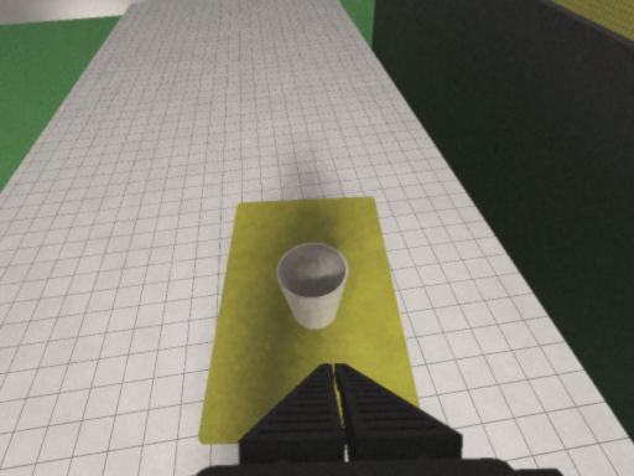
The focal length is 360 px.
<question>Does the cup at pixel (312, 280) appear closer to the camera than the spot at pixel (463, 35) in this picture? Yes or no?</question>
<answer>yes</answer>
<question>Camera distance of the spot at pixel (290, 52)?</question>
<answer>About 1.104 metres from the camera.</answer>
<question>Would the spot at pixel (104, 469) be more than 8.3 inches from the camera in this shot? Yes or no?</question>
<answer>yes</answer>
